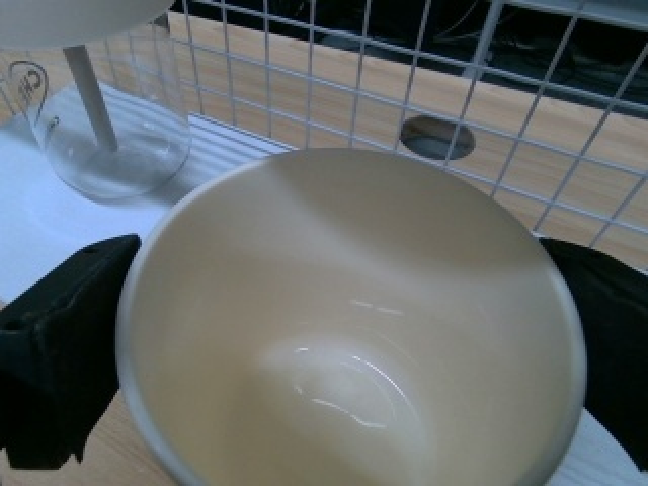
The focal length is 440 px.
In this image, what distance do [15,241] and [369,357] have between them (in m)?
0.179

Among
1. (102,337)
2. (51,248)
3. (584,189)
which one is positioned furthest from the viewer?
(584,189)

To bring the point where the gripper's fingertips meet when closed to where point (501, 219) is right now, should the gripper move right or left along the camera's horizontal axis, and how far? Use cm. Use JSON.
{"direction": "right", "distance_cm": 3.4}

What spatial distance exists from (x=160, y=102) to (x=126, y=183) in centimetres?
4.4

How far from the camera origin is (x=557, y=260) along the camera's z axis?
0.289ft

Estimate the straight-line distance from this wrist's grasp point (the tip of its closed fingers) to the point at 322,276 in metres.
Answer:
0.006

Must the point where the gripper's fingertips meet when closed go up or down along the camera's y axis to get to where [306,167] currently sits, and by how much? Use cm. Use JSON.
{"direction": "up", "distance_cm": 2.4}

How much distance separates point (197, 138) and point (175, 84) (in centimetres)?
5.8

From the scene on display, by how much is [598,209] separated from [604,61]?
1.885 m

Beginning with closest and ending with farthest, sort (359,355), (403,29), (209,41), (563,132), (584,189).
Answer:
(359,355) < (584,189) < (563,132) < (209,41) < (403,29)

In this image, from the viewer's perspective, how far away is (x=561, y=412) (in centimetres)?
7.2

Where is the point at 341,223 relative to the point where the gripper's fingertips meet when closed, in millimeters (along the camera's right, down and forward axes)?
(2, -11, -3)

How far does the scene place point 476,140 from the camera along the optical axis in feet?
0.958

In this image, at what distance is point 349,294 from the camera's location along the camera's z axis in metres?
0.120

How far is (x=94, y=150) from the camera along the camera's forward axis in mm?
188

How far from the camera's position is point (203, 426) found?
0.304ft

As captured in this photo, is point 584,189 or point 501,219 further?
point 584,189

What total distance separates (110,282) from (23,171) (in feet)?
0.671

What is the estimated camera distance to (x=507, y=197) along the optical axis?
25.5cm

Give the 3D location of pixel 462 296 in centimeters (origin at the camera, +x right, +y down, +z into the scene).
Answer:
(3.1, 1.2, 10.1)

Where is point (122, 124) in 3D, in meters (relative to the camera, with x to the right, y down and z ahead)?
(-0.086, -0.051, 0.183)

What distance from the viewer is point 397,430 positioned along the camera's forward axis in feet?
0.345

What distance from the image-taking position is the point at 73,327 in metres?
0.067

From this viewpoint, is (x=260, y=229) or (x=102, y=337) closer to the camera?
(x=102, y=337)

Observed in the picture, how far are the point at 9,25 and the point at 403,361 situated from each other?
16.3cm

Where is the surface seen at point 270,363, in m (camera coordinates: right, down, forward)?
(-0.014, 0.032, 0.117)

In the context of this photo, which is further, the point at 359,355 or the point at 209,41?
the point at 209,41
